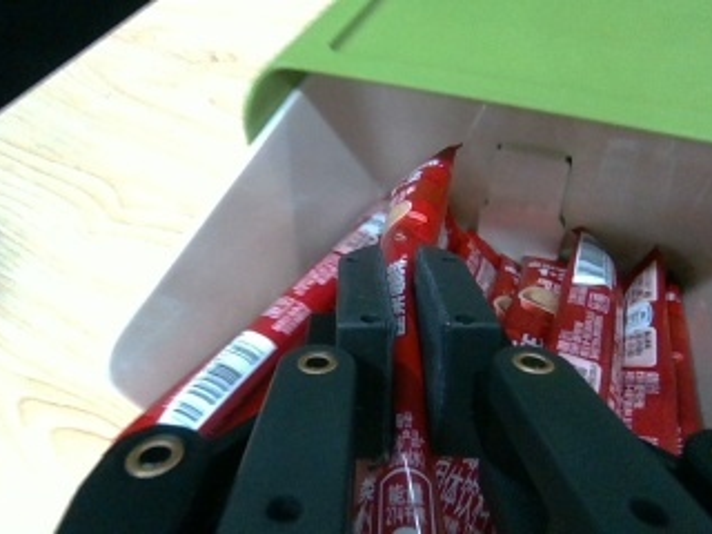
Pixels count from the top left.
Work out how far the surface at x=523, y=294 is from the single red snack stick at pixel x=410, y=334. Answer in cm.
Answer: 9.0 centimetres.
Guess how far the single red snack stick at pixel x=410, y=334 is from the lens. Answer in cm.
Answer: 9.5 centimetres.
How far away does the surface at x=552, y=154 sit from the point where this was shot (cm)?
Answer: 16.7 centimetres.
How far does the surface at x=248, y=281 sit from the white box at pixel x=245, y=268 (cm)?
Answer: 0.5 centimetres.
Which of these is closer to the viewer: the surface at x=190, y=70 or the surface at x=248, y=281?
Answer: The surface at x=248, y=281.
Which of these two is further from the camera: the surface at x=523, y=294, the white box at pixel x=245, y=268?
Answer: The surface at x=523, y=294.
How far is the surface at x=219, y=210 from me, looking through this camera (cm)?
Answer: 12.8 centimetres.
